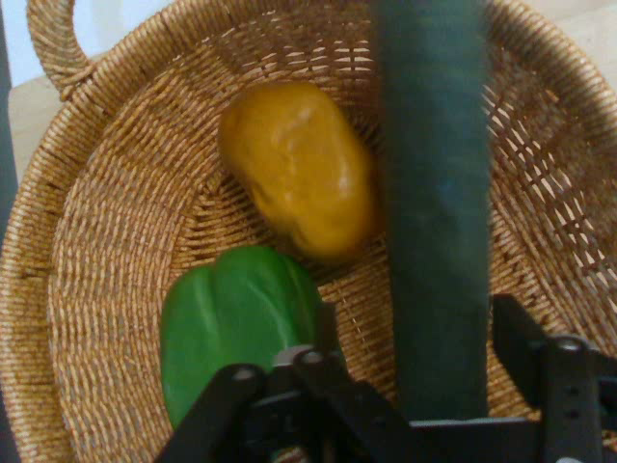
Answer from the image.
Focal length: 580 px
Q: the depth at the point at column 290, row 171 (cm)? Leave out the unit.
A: 23
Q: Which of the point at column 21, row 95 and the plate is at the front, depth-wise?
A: Not in frame
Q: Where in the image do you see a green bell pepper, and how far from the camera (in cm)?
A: column 235, row 322, 22 centimetres
